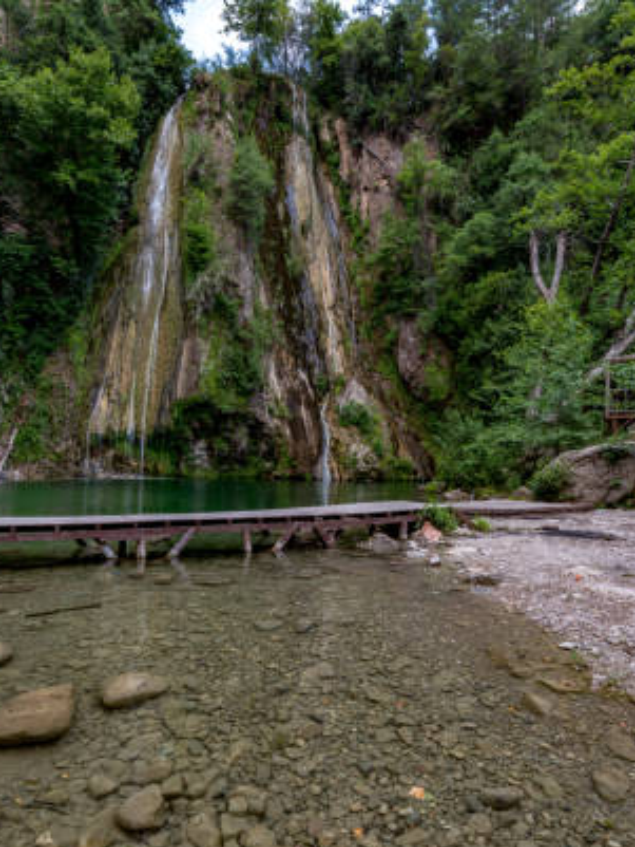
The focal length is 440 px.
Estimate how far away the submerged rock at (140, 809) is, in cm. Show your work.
Edge pixels: (115, 809), (166, 809)
Real size ≈ 24.2 cm
Size in pixels = 166 - 115 = 51 px
Depth = focal length * real size / size in pixels = 440 * 24.2 / 51 = 208.8 cm
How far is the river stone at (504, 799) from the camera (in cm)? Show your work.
Edge pixels: (479, 799), (524, 797)
Real size ≈ 21.5 cm
Size in pixels = sqrt((524 - 479)^2 + (799 - 797)^2) = 45 px
Depth = focal length * real size / size in pixels = 440 * 21.5 / 45 = 210.2 cm
